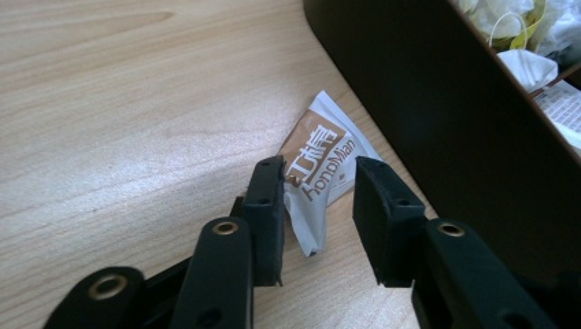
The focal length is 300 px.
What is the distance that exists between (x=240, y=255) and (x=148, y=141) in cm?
8.0

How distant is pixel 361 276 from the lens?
0.123m

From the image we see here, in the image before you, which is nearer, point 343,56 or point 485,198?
point 485,198

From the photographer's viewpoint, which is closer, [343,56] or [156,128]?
[156,128]

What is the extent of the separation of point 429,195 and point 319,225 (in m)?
0.064

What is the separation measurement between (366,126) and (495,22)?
67 millimetres

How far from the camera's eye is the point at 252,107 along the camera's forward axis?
136 millimetres

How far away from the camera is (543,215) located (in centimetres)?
9.8

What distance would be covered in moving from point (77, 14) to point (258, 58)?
0.263 feet

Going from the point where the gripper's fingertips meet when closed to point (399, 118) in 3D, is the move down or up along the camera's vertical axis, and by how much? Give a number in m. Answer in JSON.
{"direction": "up", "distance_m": 0.028}

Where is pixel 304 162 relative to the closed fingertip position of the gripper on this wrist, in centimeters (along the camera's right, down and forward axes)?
(-0.5, -0.8, -0.7)

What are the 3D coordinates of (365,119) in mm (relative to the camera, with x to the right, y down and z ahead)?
(37, -23, 150)

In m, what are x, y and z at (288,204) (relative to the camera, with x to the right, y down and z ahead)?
(-0.001, 0.014, 0.102)

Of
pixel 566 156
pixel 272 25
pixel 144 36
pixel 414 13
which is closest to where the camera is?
pixel 566 156

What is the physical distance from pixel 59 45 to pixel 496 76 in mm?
164

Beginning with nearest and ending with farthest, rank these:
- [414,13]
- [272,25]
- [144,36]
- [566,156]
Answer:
[566,156], [414,13], [144,36], [272,25]

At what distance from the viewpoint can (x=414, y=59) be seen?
0.114 meters

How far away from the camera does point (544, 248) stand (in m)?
0.103

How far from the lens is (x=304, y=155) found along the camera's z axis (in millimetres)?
109

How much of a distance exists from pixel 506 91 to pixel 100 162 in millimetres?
142

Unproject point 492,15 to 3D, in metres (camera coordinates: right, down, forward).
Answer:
(0.084, -0.062, 0.123)

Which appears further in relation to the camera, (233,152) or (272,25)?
(272,25)

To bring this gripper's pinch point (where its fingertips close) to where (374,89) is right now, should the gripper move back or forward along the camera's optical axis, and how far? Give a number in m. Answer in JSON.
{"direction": "forward", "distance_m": 0.026}

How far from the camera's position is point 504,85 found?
91mm

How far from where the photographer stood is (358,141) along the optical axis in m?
0.132

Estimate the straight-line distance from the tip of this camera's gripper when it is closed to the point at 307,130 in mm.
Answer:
28

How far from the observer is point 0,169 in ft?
0.337
